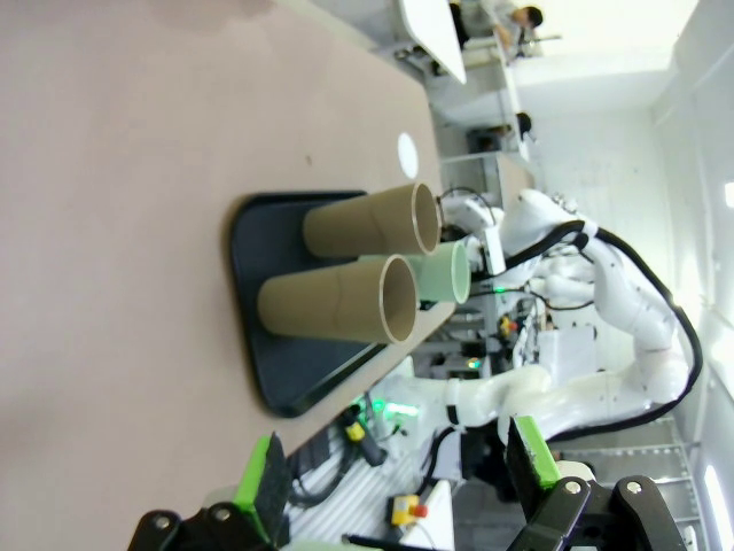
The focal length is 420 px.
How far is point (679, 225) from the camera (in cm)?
374.2
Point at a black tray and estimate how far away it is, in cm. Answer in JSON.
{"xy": [296, 370], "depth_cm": 50.1}
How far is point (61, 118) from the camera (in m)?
0.25
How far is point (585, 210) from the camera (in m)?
4.32
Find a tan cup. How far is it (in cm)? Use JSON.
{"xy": [356, 301], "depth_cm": 37.5}
